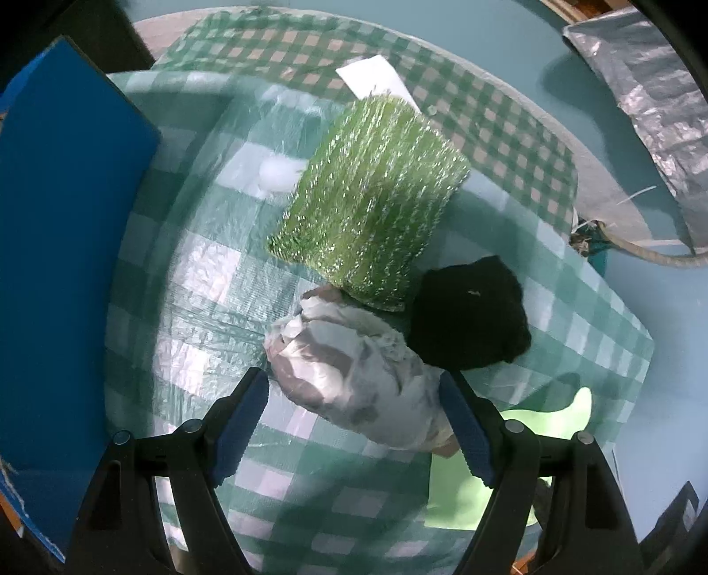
Is the white card seen at [376, 80] at a shallower depth than the sparkly green scrubber seen at [372, 199]? no
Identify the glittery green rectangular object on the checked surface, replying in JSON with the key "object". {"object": "scrubbing pad"}
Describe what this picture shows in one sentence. A gripper's two dark jaws are around a crumpled whitish bundle on a green and white checked surface, with a glittery green pad, a black lump and a light green piece of material nearby.
Estimate depth: point [193, 320]. [m] 0.129
Please report the distance between the lens and the green checked tablecloth seen at [199, 266]. [m] 0.128
